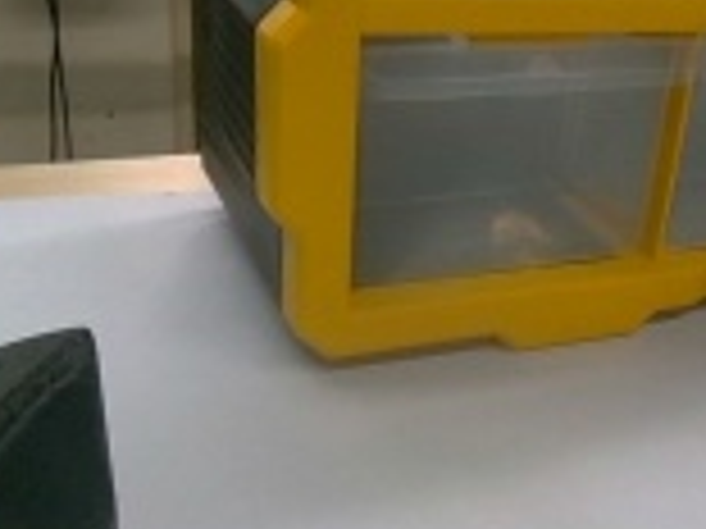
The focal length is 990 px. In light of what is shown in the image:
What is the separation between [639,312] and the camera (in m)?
0.35

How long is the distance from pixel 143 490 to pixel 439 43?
15.0 cm

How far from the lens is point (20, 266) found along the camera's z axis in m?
0.39

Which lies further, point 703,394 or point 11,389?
point 703,394

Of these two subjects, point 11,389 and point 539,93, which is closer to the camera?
point 11,389

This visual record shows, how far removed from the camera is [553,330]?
343 mm

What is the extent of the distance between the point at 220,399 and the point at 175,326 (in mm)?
49

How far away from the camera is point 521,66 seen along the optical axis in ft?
0.98

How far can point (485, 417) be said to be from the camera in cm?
30.7

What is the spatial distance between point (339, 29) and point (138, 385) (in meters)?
0.13

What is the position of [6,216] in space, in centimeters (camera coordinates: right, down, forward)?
(-14.2, -1.9, 42.9)

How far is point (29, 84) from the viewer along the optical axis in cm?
197.0

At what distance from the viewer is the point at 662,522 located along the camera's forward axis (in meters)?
0.26

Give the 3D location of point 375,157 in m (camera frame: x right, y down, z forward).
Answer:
(0.008, -0.033, 0.309)

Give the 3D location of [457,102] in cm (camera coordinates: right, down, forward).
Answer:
(3.4, -5.0, 31.1)

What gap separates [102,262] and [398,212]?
13.4cm

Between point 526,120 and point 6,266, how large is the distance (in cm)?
20.4

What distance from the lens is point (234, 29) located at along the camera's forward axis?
330mm

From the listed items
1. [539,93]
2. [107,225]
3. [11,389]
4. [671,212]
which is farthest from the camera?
[107,225]

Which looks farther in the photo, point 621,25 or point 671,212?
point 671,212

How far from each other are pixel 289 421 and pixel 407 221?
75 millimetres

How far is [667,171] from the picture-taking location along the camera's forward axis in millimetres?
342

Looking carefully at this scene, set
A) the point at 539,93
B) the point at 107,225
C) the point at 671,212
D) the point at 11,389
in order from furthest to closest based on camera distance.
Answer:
1. the point at 107,225
2. the point at 671,212
3. the point at 539,93
4. the point at 11,389
